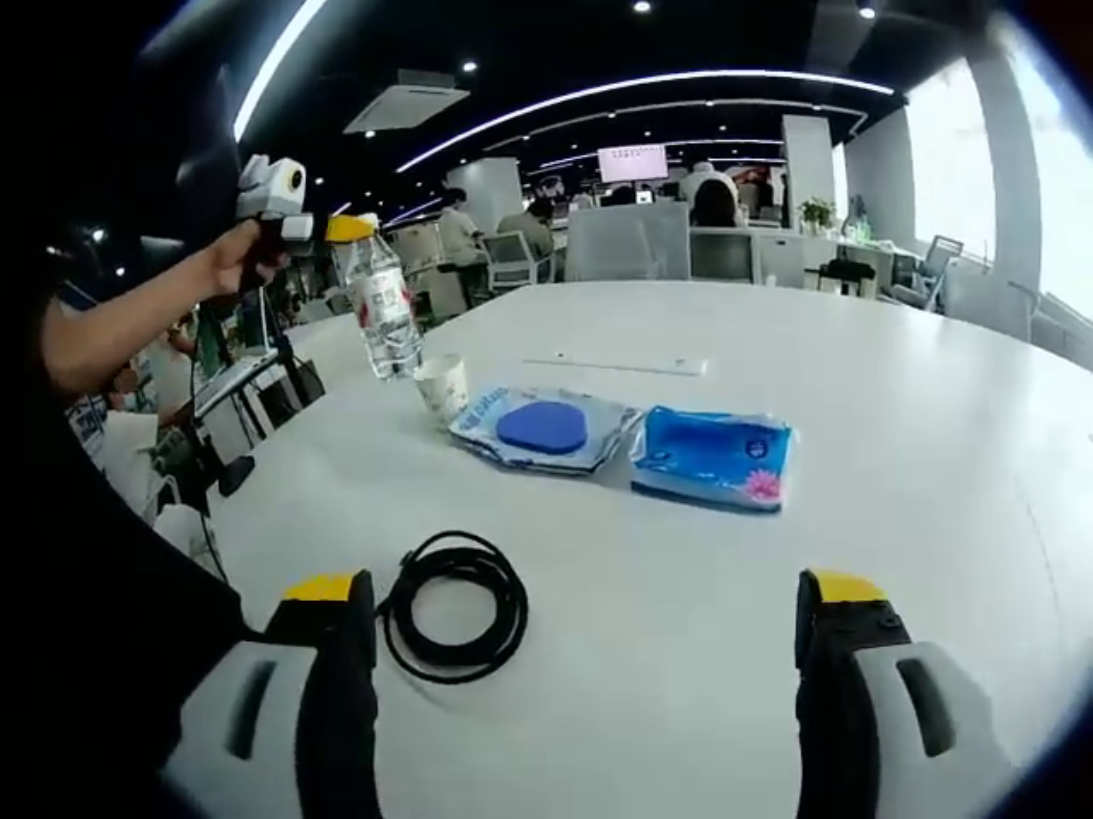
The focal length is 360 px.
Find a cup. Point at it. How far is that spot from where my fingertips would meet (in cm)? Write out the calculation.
Where the fingertips would meet: at (605, 564), depth ≈ 12.8 cm
Cup: at (444, 386), depth ≈ 42.3 cm
Ahead = object depth - fingertip depth = 42.3 - 12.8 = 29.5 cm
Right of the fingertips ≈ -17.1 cm
Down from the fingertips ≈ -9.3 cm
Distance = √(ahead² + right² + down²) = √(29.5² + (-17.1)² + (-9.3)²) = 35.3 cm
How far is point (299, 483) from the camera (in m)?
0.409
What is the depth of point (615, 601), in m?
0.232
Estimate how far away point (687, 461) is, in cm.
30.8
